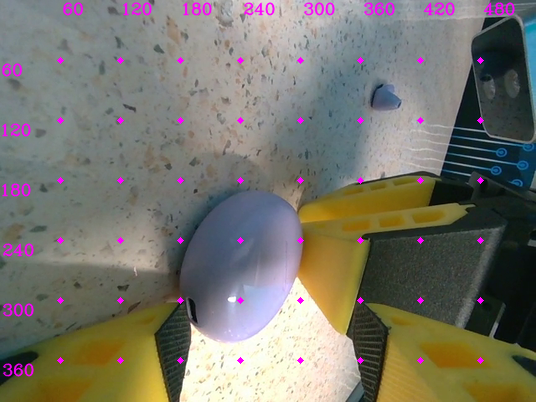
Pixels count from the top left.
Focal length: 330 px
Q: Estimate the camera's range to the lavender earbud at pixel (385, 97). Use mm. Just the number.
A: 196
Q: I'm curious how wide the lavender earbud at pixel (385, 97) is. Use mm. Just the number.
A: 15
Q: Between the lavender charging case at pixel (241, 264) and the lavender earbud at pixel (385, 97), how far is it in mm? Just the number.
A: 155
